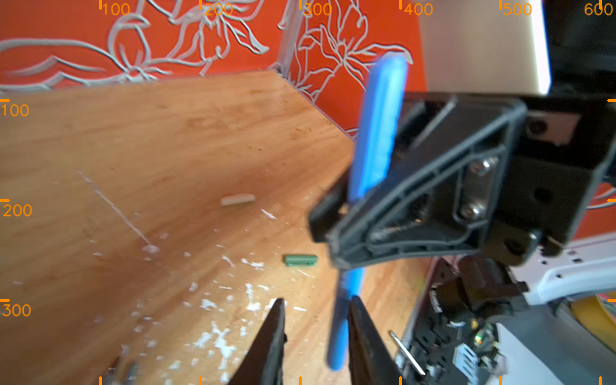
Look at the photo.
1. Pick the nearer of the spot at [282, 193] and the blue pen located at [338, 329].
the blue pen located at [338, 329]
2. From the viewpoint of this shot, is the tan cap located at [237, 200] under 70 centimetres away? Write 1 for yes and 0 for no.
1
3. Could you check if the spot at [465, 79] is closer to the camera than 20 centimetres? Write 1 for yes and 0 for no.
1
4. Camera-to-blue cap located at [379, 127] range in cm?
7.4 centimetres
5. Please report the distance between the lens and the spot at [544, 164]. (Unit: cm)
8.4 centimetres
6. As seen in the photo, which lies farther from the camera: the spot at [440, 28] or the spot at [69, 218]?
the spot at [69, 218]
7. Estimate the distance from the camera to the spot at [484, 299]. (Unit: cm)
30.9 centimetres
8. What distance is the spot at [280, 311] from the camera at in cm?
8.4 centimetres
